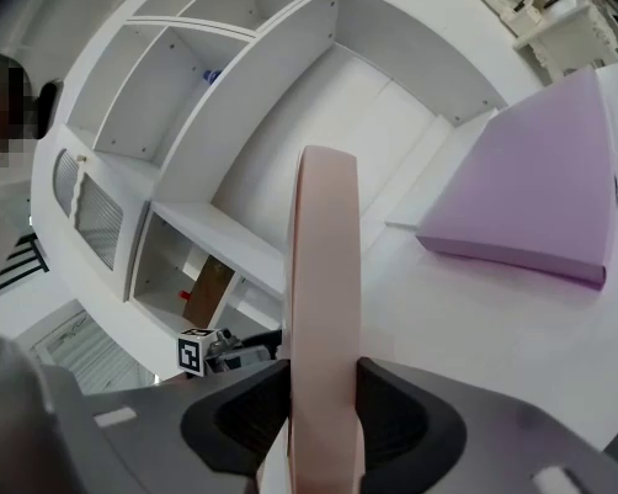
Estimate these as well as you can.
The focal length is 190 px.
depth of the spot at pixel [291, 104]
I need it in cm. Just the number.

52.9

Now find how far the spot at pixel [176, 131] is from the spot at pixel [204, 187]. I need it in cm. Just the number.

20.0

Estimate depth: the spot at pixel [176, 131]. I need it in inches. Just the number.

17.8

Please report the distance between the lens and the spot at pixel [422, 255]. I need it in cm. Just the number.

28.3

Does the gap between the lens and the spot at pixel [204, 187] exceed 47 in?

no

